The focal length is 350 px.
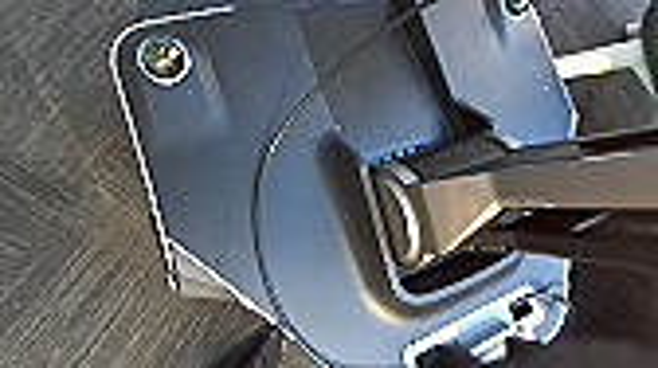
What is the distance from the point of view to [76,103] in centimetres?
62.2

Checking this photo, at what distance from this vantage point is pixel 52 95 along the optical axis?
0.610 meters

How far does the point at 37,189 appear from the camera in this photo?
0.588m

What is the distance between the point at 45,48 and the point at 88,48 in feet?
0.212

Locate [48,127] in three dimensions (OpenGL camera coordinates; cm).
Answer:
(-47.7, 11.5, -60.4)

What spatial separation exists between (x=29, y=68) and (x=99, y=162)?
19.2cm

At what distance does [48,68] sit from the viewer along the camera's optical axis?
61.0 centimetres

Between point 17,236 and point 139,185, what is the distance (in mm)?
197

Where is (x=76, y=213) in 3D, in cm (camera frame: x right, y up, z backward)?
(-43.1, -3.4, -60.6)

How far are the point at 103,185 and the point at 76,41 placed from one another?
0.266m

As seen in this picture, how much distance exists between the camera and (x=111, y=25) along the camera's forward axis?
0.648 metres

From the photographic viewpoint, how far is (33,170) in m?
0.589

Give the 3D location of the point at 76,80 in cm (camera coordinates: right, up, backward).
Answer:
(-44.4, 20.4, -62.4)

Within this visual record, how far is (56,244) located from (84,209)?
0.070m

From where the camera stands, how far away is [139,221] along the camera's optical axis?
64.1 cm

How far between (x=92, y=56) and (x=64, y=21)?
0.071 metres

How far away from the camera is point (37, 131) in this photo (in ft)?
1.959

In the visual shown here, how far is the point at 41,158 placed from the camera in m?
0.596
